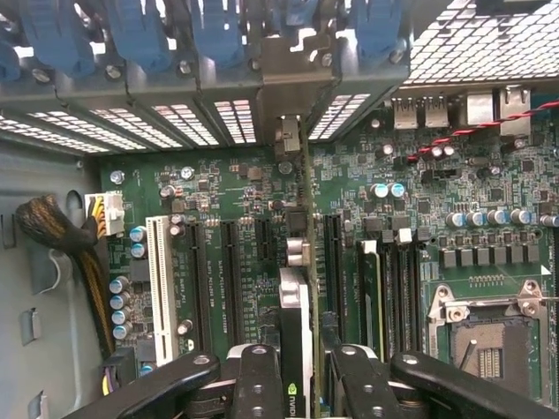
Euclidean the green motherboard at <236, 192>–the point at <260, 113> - 0.083 m
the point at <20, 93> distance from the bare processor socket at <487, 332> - 0.258 m
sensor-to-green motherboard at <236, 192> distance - 0.209 m
